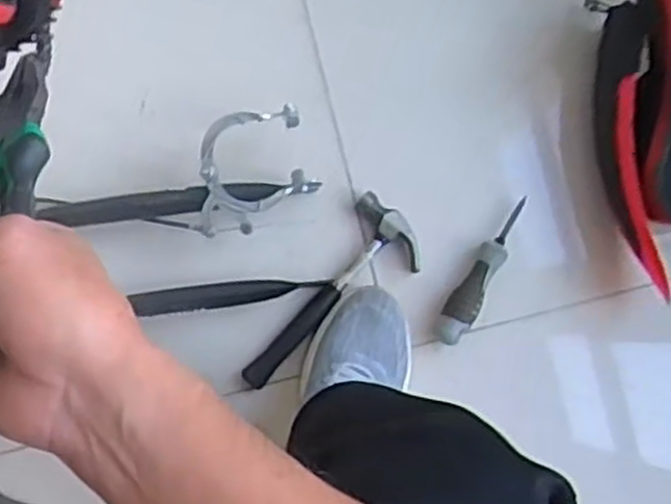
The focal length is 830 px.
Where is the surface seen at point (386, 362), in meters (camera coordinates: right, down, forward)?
(0.049, 0.107, 0.802)

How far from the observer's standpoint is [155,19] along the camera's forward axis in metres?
0.901

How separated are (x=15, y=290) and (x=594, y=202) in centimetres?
67.7

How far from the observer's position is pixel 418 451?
369 millimetres

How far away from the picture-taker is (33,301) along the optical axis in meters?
0.306

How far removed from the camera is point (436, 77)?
899 millimetres

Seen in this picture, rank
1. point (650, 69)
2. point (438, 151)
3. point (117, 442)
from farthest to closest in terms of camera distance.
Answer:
point (438, 151) > point (650, 69) > point (117, 442)

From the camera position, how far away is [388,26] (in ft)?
2.950

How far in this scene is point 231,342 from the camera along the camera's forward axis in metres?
0.833

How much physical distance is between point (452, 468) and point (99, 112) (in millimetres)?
651

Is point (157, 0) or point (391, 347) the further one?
point (157, 0)

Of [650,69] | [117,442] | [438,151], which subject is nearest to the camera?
[117,442]

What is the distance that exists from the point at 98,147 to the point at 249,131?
16.4 centimetres

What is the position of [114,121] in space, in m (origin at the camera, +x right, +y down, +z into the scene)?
(-0.236, -0.138, 0.885)

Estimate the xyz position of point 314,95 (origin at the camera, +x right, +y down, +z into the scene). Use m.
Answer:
(-0.023, -0.155, 0.855)

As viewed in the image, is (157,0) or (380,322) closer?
(380,322)

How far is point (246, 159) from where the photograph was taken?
2.819 ft

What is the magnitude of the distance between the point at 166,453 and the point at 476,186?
0.616m

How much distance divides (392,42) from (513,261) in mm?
262

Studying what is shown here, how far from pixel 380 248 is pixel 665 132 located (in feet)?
0.899

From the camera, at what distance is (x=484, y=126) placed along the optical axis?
0.880 meters

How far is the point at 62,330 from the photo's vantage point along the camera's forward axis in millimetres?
306

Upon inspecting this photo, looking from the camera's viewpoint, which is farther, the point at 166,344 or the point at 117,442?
the point at 166,344
